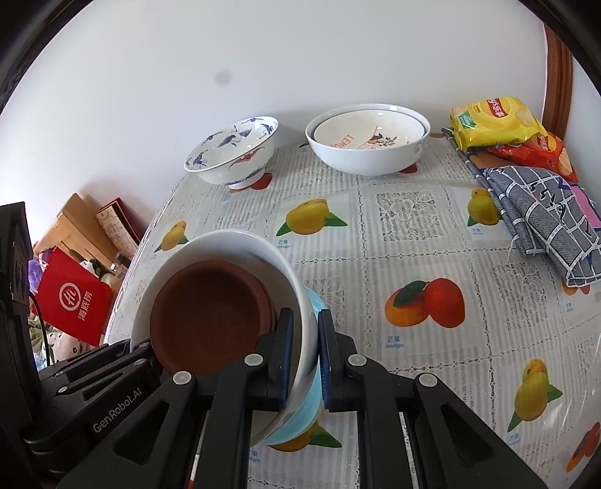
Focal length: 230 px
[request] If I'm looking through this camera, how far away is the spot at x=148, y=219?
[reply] 25.7 in
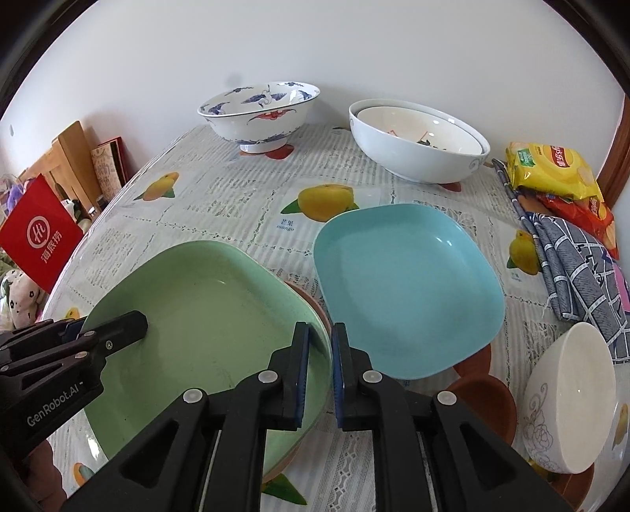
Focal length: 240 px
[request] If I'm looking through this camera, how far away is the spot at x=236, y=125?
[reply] 9.8 in
